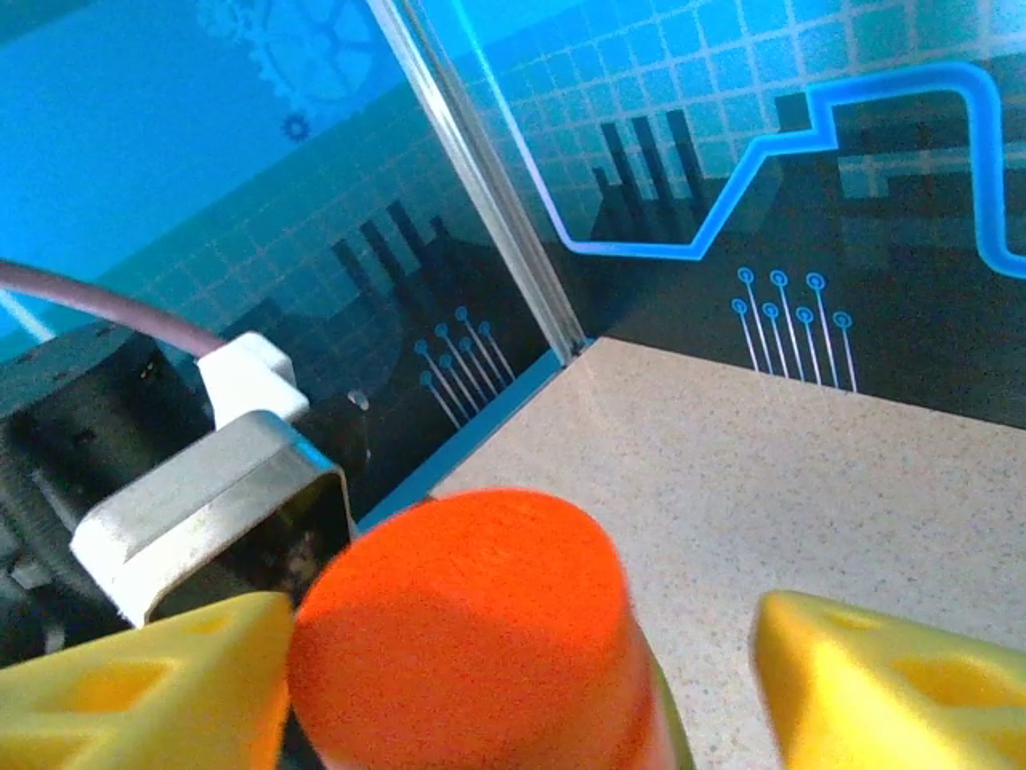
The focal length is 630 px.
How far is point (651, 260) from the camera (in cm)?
70.8
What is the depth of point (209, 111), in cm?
63.7
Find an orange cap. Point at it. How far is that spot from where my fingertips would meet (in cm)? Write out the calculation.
Where the fingertips would meet: at (524, 624), depth ≈ 9.3 cm
Orange cap: at (468, 637), depth ≈ 8.0 cm
Ahead = object depth − fingertip depth = 8.0 − 9.3 = -1.3 cm
Right of the fingertips ≈ -0.7 cm
Down from the fingertips ≈ -0.3 cm
Straight-line distance = √(ahead² + right² + down²) = √((-1.3)² + (-0.7)² + (-0.3)²) = 1.5 cm
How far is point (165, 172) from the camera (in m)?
0.627
